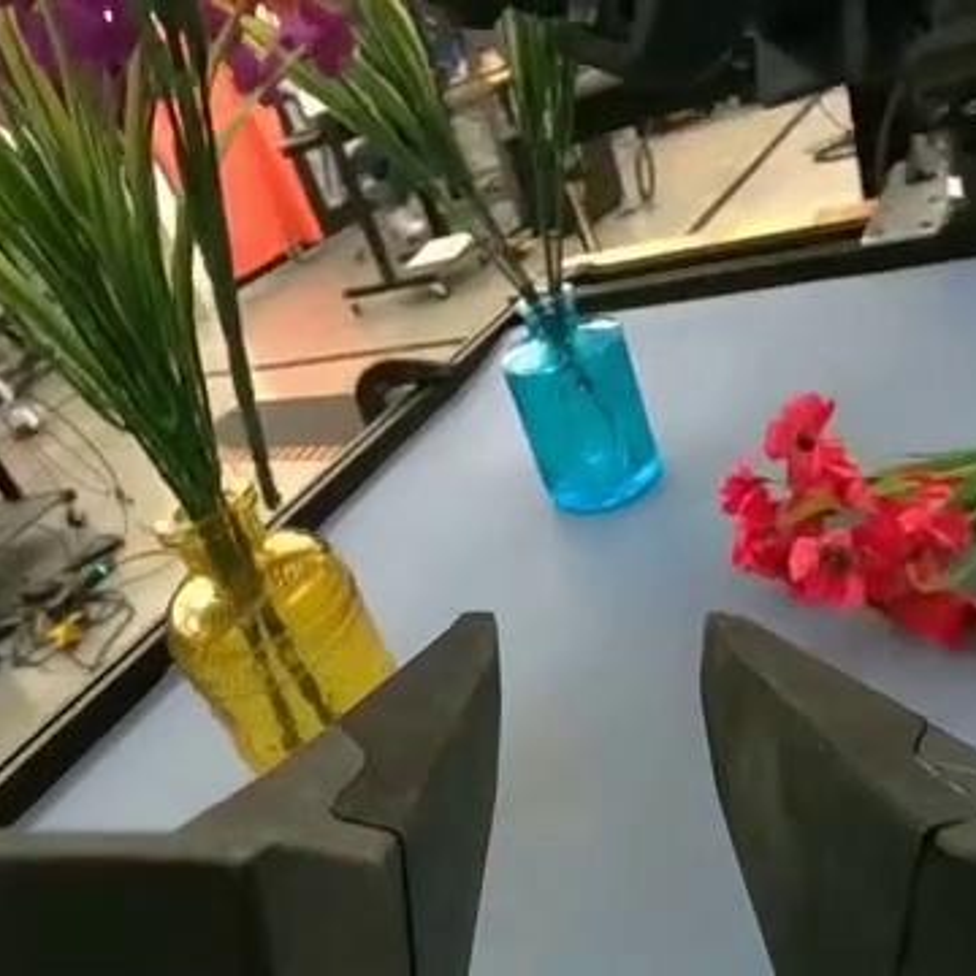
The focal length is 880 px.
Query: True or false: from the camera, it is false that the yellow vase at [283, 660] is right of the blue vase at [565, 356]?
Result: True.
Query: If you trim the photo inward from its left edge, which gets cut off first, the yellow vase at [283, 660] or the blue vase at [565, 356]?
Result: The yellow vase.
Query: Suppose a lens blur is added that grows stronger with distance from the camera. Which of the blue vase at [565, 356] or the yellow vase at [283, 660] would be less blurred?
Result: The yellow vase.
